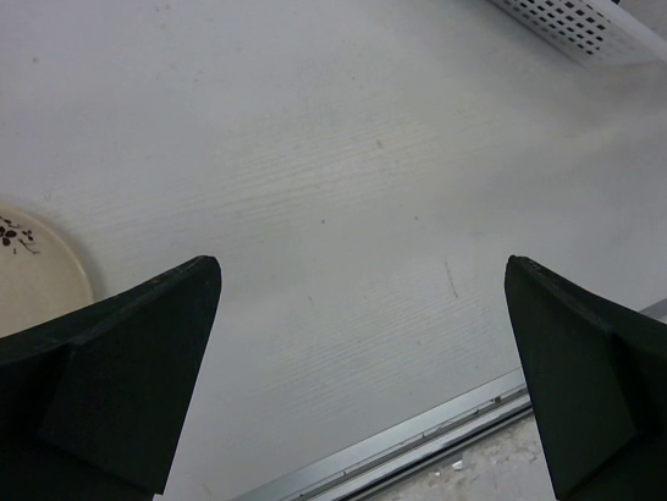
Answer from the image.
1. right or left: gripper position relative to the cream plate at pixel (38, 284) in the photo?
Right
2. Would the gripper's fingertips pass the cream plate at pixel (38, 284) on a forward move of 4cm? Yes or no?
No
